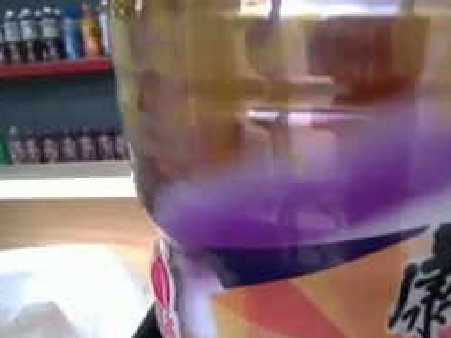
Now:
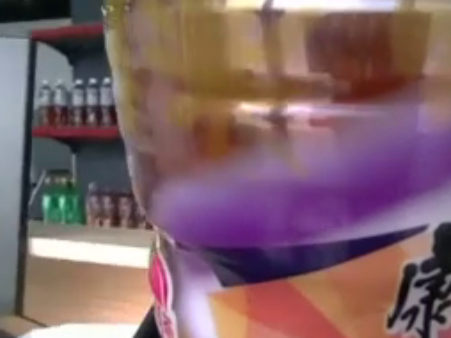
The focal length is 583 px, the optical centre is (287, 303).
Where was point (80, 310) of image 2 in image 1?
out of view
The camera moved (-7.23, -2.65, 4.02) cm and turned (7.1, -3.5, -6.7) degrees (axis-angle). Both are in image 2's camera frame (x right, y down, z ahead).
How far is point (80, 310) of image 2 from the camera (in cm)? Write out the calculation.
In image 1: out of view, so can't triangulate
Depth ≈ 75.9 cm
